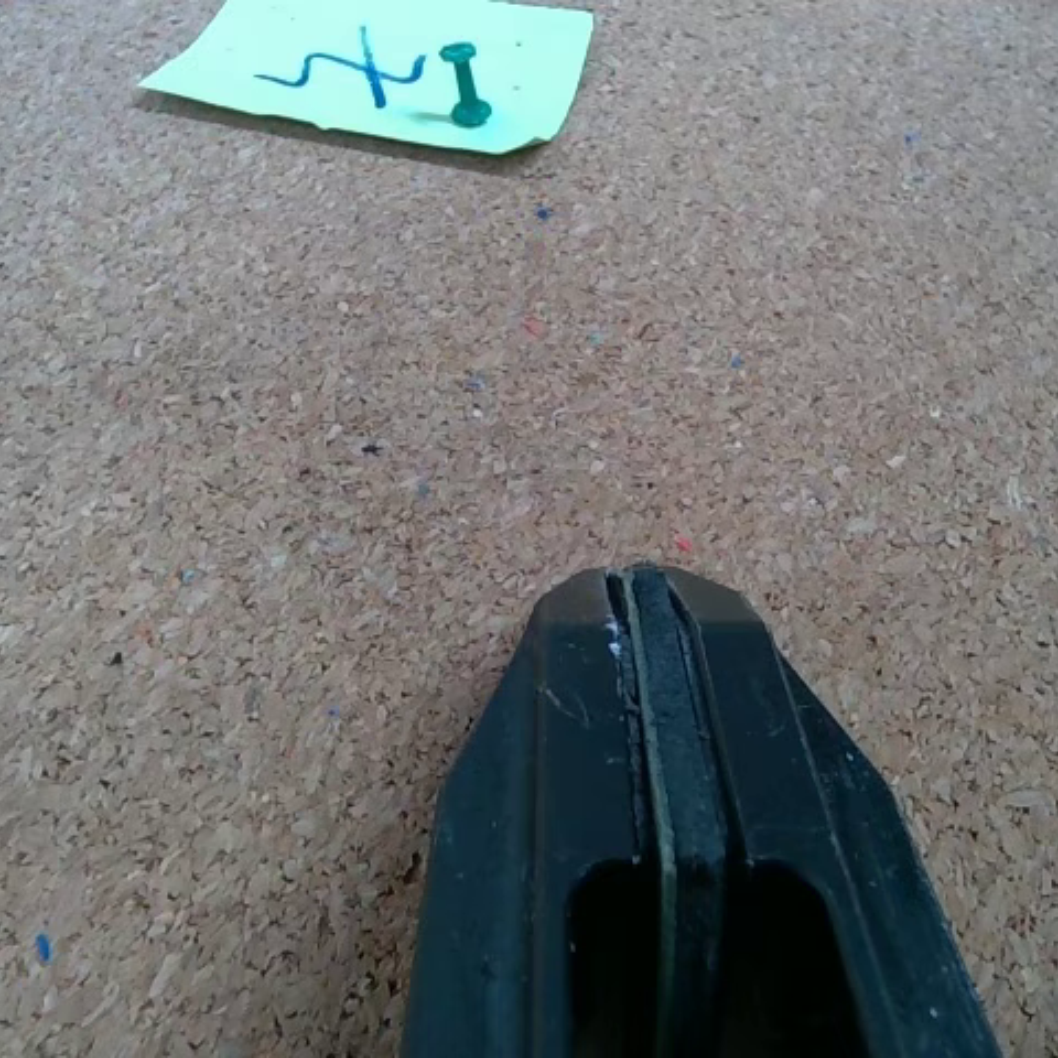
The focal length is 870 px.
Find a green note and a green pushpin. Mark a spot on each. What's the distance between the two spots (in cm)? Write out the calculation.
Green note: pixel (333, 65), depth ≈ 16.9 cm
Green pushpin: pixel (470, 111), depth ≈ 16.0 cm
Difference in the image plane ≈ 3.1 cm
Depth difference = 16.9 - 16.0 = 0.9 cm
Straight-line distance = √(difference in the image plane² + depth difference²) = √(3.1² + 0.9²) = 3.2 cm
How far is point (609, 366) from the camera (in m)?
0.129
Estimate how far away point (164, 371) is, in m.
0.124
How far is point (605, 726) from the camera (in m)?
0.068
